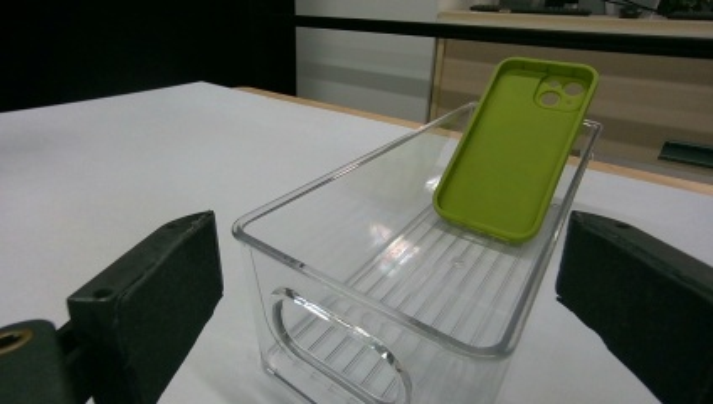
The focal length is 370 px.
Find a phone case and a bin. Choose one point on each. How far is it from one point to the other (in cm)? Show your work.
Phone case: pixel (513, 152), depth ≈ 27.4 cm
Bin: pixel (404, 278), depth ≈ 21.6 cm
Difference in the image plane ≈ 12.2 cm
Depth difference = 27.4 − 21.6 = 5.8 cm
Distance = √(difference in the image plane² + depth difference²) = √(12.2² + 5.8²) = 13.5 cm
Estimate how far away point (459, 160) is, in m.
0.284
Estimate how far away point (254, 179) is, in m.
0.333
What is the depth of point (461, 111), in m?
0.292
